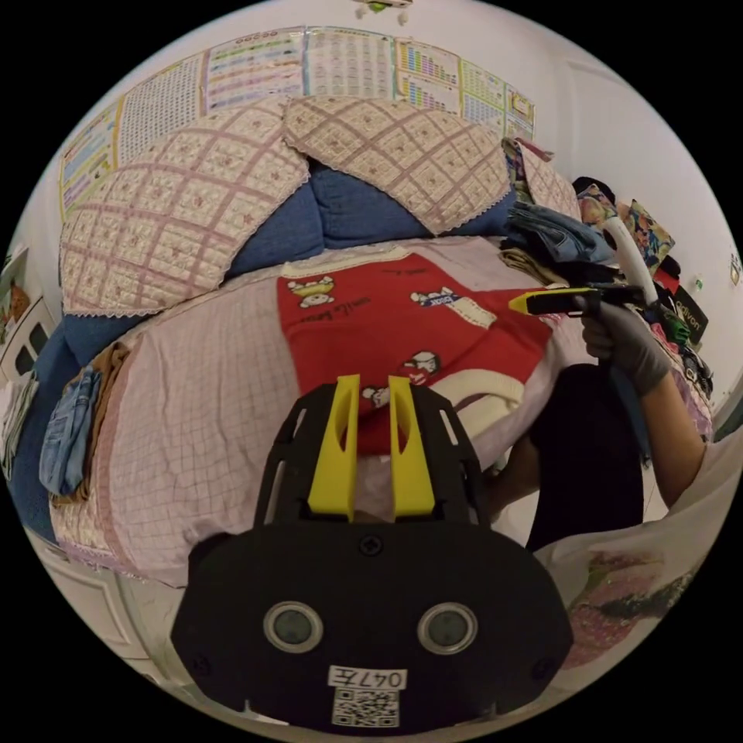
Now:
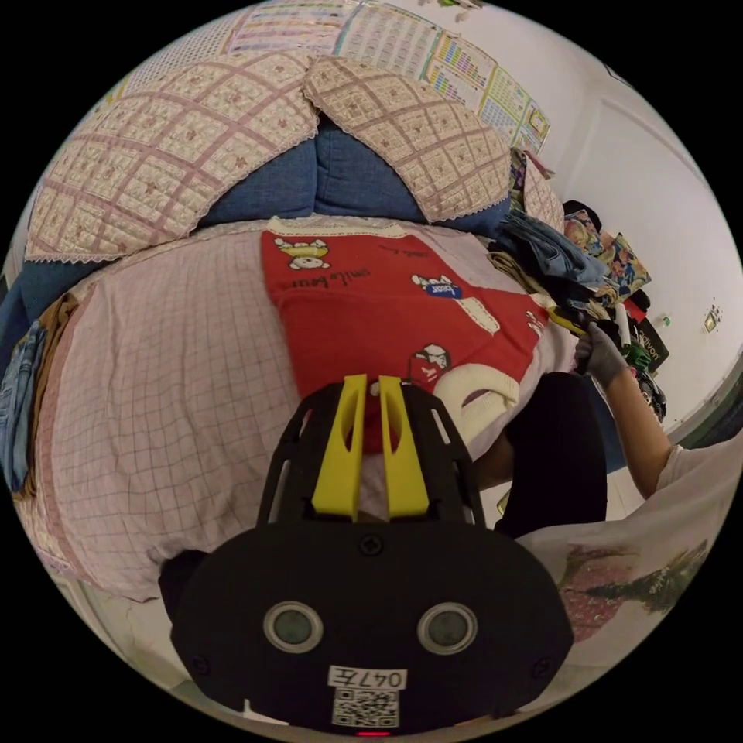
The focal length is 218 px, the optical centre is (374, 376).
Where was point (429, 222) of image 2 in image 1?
[436, 235]
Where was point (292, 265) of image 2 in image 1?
[302, 304]
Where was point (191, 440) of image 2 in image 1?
[223, 449]
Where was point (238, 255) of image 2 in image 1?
[259, 301]
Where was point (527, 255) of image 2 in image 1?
[537, 246]
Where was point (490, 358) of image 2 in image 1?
[487, 361]
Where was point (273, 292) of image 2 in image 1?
[286, 330]
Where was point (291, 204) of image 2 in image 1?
[302, 246]
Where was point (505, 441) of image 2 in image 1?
[531, 446]
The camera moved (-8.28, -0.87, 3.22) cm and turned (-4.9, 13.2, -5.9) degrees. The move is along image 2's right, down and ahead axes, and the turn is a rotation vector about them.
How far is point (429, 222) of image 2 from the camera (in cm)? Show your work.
Same point in image 1: (436, 235)
Lens distortion: too large to triangulate
Estimated depth ≈ 74.4 cm
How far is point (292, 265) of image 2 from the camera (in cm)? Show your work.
Same point in image 1: (302, 304)
Lens distortion: too large to triangulate
Estimated depth ≈ 35.0 cm
